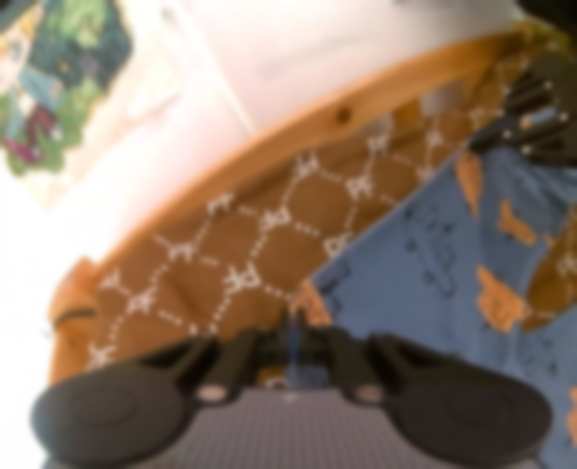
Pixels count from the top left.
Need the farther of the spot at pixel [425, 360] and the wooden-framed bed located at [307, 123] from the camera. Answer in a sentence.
Out of the spot at pixel [425, 360] and the wooden-framed bed located at [307, 123], the one further from the camera is the wooden-framed bed located at [307, 123].
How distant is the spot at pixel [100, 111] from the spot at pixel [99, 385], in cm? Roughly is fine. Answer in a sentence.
The estimated distance from the spot at pixel [100, 111] to the spot at pixel [99, 385] is 34 centimeters.
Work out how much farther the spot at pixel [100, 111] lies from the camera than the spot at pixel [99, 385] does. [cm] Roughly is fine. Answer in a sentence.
The spot at pixel [100, 111] is more remote from the camera than the spot at pixel [99, 385] by 19 centimeters.
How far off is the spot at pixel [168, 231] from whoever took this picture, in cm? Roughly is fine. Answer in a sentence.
By my estimate, the spot at pixel [168, 231] is 28 centimeters from the camera.
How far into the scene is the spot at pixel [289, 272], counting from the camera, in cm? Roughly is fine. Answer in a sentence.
Relative to the camera, the spot at pixel [289, 272] sits at a depth of 26 centimeters.
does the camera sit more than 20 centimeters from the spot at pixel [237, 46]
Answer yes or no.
Yes.
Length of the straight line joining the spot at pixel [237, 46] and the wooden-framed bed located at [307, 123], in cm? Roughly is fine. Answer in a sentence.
The spot at pixel [237, 46] and the wooden-framed bed located at [307, 123] sit about 14 centimeters from each other.
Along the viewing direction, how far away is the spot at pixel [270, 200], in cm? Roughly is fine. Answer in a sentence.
By my estimate, the spot at pixel [270, 200] is 29 centimeters from the camera.
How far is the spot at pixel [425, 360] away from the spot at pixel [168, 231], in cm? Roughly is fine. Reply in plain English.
Straight-line distance, the spot at pixel [425, 360] to the spot at pixel [168, 231]: 28 centimeters.
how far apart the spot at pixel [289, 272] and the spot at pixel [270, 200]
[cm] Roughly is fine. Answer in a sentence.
distance from the spot at pixel [289, 272] to the spot at pixel [270, 200] is roughly 9 centimeters
